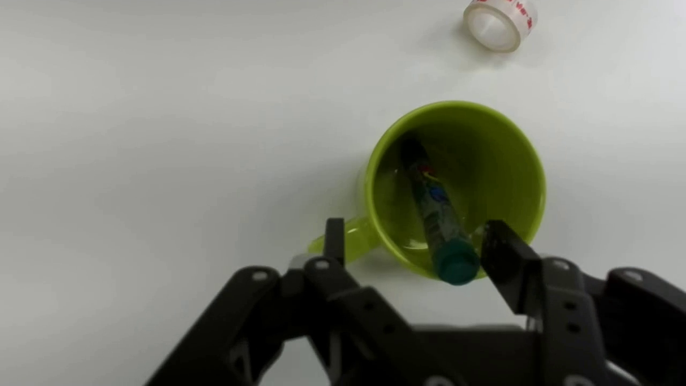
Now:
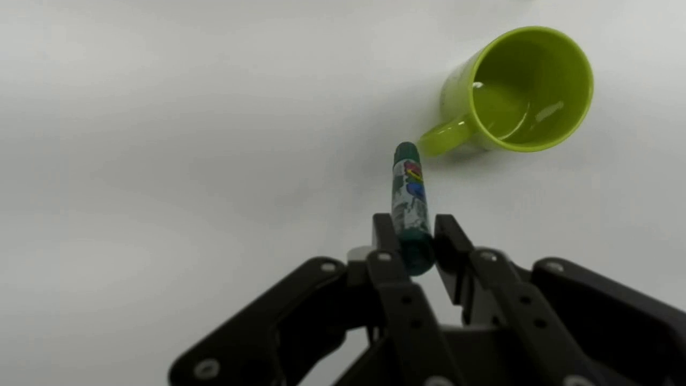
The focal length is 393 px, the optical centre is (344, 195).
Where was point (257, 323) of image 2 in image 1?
on the gripper
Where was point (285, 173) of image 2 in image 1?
[132, 282]
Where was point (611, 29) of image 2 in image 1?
[563, 117]
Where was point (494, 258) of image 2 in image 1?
on the gripper
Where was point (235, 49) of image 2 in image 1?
[79, 111]
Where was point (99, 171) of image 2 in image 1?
out of view
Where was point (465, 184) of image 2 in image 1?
hidden
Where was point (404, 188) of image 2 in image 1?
moved
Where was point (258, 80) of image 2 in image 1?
[106, 152]
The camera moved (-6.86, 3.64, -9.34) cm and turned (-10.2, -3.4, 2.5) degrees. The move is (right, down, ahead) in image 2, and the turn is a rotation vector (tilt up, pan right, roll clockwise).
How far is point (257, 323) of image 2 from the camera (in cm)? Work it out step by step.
Match in image 1: it moves with the camera, so can't triangulate
Depth by eye ≈ 9.5 cm
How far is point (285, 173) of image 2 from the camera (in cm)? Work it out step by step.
Match in image 1: (132, 282)
Lens distortion: small
Without the rotation = (132, 282) rotated by (10.2, 3.4, -2.5) degrees = (168, 217)
Shift in x = 168 - 285 = -117 px
Pixels from centre = 168 - 344 = -176 px
Depth = (focal length * move right - pixels from centre * move ahead) / shift = (393 * (-6.86) - (-176) * (-9.34)) / (-117) = (-2695.98 - 1643.84) / (-117) = -4339.82 / (-117) = 37.1 cm
